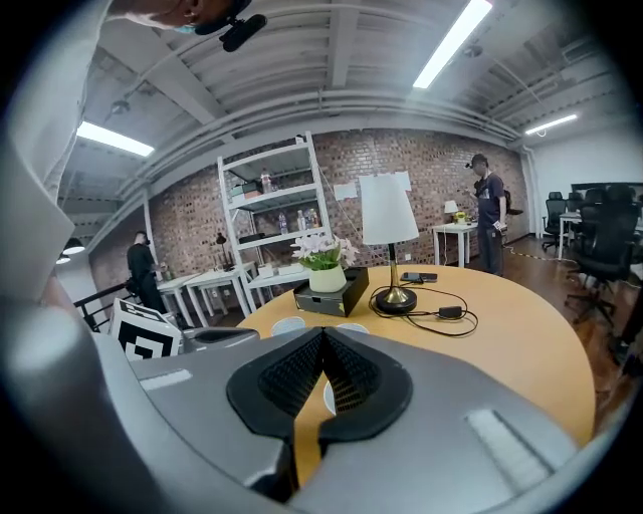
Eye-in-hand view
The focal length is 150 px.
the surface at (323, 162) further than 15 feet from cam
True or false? False
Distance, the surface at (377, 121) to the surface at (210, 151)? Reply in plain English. 8.4 feet or so.
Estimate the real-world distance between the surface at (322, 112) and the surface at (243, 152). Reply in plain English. Looks like 4.1 feet.
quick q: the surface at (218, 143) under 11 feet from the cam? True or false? True
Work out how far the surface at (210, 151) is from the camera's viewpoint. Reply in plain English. Around 5.7 feet.
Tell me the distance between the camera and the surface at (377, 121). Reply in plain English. That's 5.8 feet.
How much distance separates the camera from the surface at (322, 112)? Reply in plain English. Close to 5.4 feet.
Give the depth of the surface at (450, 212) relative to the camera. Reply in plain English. 6.0 feet from the camera.
